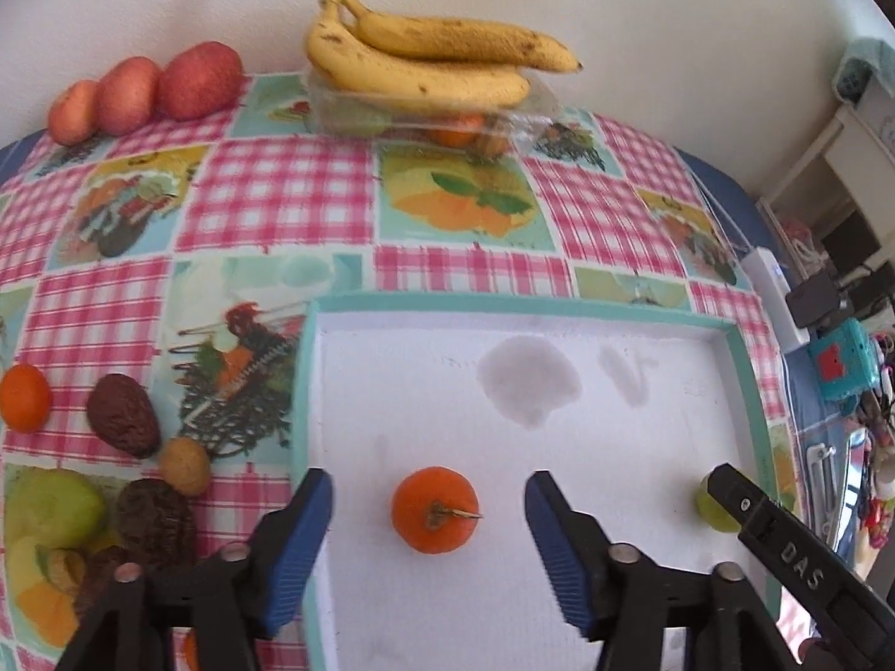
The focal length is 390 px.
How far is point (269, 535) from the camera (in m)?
0.082
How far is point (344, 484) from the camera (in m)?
0.163
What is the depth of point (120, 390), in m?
0.135
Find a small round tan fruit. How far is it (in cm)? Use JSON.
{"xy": [184, 465], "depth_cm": 13.5}
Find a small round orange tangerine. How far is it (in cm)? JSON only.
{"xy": [434, 508], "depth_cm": 13.7}
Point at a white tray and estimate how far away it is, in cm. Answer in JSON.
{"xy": [455, 648], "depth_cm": 14.3}
